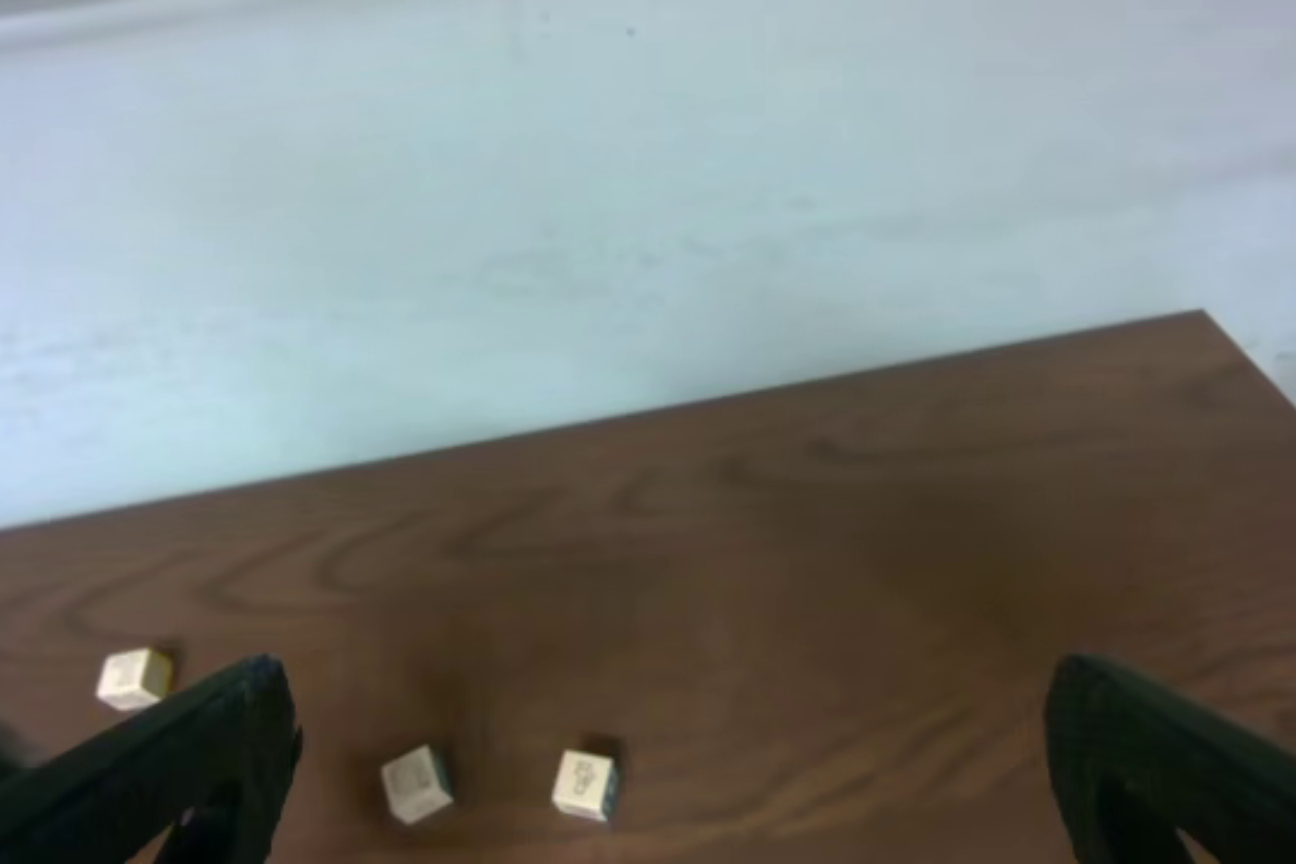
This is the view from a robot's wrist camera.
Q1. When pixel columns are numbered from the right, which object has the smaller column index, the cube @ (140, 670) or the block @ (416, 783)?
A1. The block.

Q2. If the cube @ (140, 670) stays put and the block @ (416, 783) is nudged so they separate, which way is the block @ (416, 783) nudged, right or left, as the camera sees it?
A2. Right.

